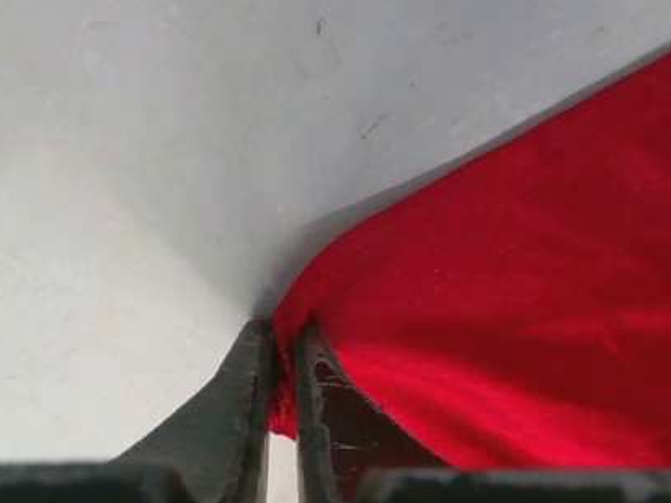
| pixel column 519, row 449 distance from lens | 168 mm |
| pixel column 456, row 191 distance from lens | 126 mm |
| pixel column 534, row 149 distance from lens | 122 mm |
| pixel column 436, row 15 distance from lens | 107 mm |
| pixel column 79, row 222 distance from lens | 128 mm |
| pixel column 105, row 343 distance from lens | 149 mm |
